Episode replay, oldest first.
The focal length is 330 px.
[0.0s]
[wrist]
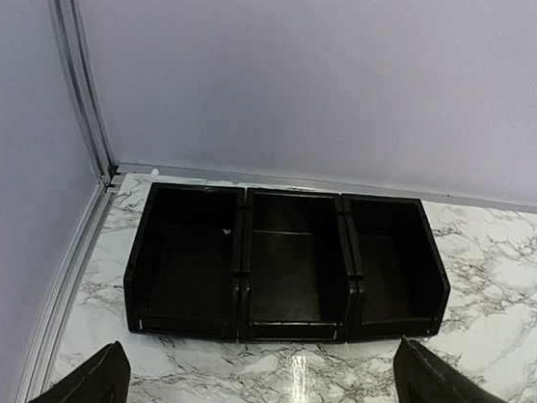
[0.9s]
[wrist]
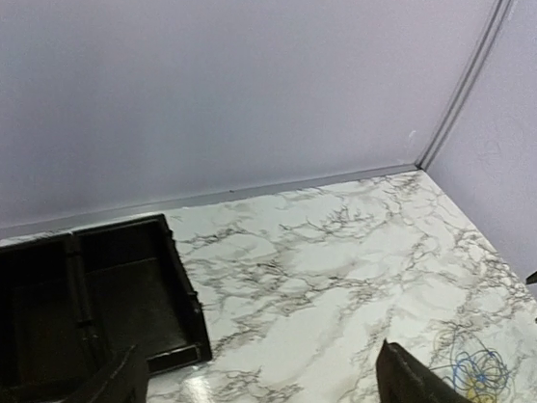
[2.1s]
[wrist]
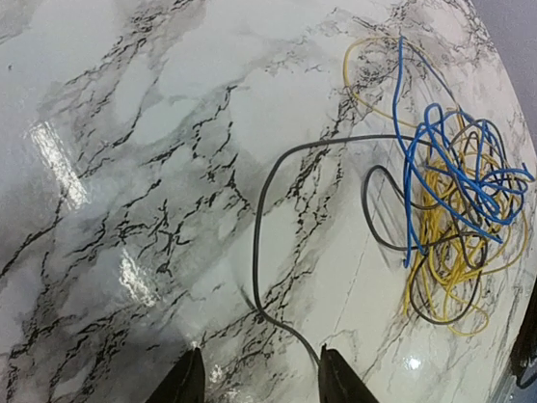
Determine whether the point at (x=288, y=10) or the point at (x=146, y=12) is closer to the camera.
the point at (x=146, y=12)
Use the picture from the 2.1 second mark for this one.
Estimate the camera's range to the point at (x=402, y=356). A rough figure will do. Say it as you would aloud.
seventeen centimetres
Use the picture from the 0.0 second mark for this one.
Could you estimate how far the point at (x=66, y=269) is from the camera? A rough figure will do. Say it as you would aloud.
forty-one centimetres
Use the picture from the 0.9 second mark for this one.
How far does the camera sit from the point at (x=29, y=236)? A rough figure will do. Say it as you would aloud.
forty centimetres
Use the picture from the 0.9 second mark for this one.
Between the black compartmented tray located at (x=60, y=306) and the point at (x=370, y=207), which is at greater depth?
the point at (x=370, y=207)
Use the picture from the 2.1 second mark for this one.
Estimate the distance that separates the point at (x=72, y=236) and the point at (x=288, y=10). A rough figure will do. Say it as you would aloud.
fifteen centimetres
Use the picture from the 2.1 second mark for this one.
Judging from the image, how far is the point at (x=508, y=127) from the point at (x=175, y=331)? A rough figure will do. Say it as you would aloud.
thirty-nine centimetres
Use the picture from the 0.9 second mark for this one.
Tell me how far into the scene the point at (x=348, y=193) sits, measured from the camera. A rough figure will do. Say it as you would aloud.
sixty-four centimetres
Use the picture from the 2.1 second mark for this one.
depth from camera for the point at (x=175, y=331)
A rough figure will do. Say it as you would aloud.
eleven centimetres
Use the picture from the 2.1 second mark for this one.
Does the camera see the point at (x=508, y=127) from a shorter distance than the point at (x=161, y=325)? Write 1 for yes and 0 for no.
0
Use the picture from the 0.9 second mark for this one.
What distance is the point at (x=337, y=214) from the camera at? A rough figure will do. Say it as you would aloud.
fifty-eight centimetres
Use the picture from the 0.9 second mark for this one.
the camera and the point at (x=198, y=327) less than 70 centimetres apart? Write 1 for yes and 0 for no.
1
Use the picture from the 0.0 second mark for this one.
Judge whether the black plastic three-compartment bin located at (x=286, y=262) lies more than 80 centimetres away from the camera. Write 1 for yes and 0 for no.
0
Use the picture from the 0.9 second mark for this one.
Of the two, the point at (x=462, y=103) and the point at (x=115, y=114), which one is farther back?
the point at (x=462, y=103)
